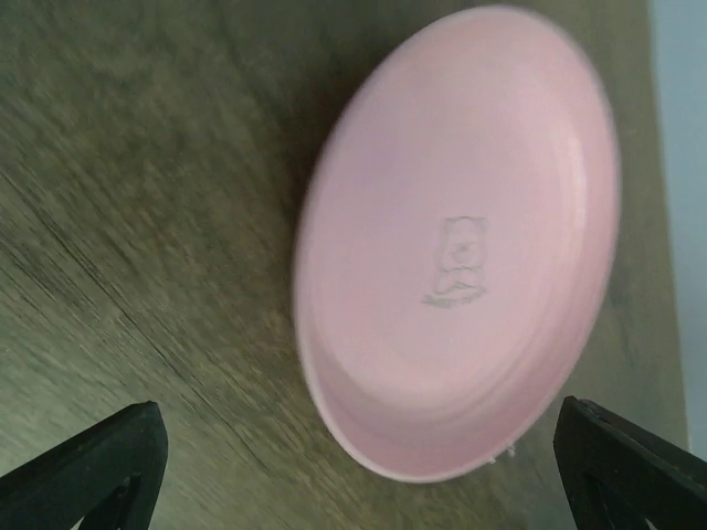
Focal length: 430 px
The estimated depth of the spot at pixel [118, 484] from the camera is 3.1 inches.
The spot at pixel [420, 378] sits 8.2 inches from the camera.
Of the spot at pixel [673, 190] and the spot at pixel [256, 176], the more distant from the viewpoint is the spot at pixel [673, 190].
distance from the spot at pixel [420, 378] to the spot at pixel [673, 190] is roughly 12.2 inches
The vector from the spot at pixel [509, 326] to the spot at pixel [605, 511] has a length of 6.6 inches.
